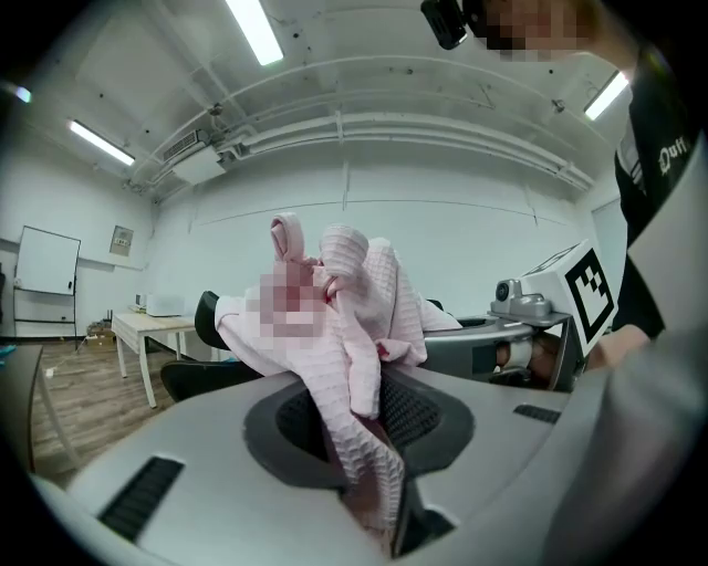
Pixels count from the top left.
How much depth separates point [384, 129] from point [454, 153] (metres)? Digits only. 0.4
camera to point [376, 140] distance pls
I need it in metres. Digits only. 1.7
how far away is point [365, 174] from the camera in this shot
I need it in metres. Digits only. 1.7
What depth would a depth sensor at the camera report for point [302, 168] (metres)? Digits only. 1.8
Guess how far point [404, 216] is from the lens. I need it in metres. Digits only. 1.6
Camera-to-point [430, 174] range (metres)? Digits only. 1.6
